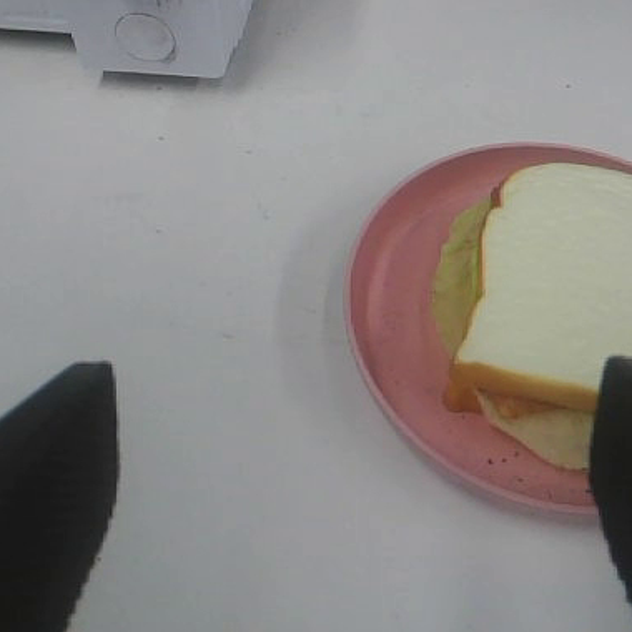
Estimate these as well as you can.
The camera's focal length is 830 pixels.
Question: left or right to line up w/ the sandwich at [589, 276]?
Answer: right

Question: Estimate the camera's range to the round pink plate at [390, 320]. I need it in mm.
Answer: 419

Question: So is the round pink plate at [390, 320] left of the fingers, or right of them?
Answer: right

